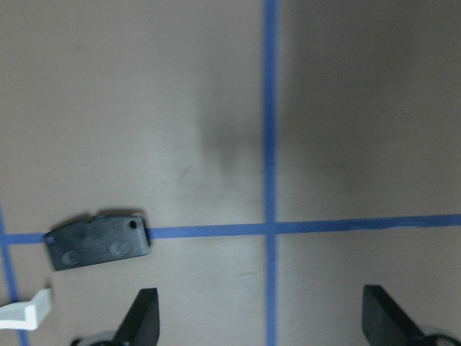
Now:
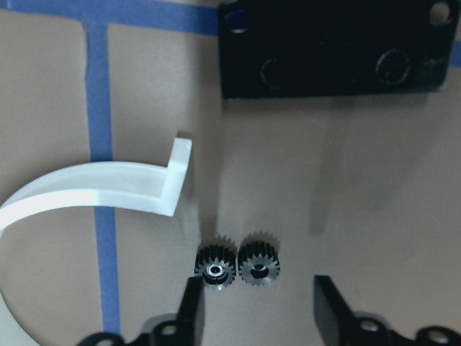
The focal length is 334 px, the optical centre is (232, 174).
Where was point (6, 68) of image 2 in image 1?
out of view
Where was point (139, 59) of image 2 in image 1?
[22, 256]
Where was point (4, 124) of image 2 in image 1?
out of view
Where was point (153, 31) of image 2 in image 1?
[25, 245]
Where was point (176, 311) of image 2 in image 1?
on the gripper
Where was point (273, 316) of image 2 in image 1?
out of view
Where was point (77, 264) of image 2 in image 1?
out of view
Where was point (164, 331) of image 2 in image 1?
on the gripper
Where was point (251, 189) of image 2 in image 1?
[88, 307]
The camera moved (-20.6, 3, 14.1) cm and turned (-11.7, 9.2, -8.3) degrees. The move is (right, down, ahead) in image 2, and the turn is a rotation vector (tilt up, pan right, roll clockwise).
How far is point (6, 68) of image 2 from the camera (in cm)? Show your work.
Same point in image 1: out of view, so can't triangulate
Estimated depth ≈ 13.4 cm
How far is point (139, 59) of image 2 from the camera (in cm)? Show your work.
Same point in image 1: (22, 256)
Lens distortion: small
Corrected for the turn = (22, 256) rotated by (11.7, -9.2, 8.3) degrees = (-62, 154)
Parallax in x = -62 − 139 = -201 px
Pixels from centre = -62 − 232 = -294 px
Depth = (focal length × move right − pixels from centre × move ahead) / parallax = (334 × (-20.6) − (-294) × 14.1) / (-201) = (-6880.4 − (-4145.4)) / (-201) = -2735 / (-201) = 13.6 cm
